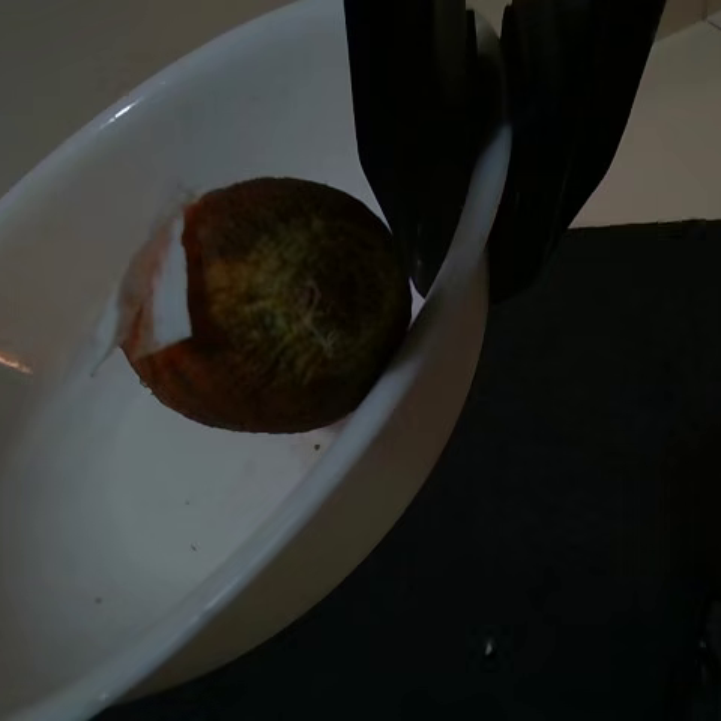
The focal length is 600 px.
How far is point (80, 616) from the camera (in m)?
0.125
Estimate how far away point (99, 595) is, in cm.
12.9
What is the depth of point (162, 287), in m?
0.071
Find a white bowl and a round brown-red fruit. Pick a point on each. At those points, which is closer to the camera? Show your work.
White bowl: pixel (119, 509), depth ~ 14.4 cm
Round brown-red fruit: pixel (277, 308), depth ~ 6.9 cm
Comparison: 6.9 < 14.4
Closer: round brown-red fruit
